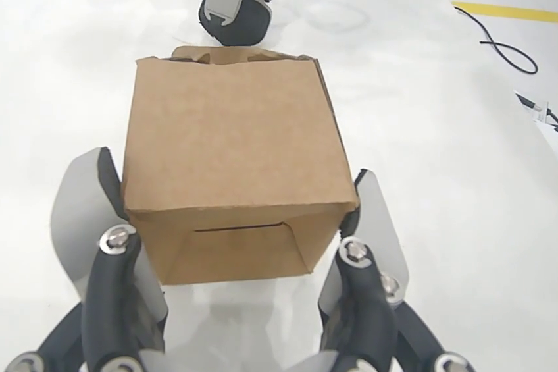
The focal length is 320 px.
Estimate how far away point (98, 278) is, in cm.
7.6
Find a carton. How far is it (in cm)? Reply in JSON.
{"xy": [235, 149], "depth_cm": 11.5}
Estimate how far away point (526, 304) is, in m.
0.17
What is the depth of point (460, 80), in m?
0.28
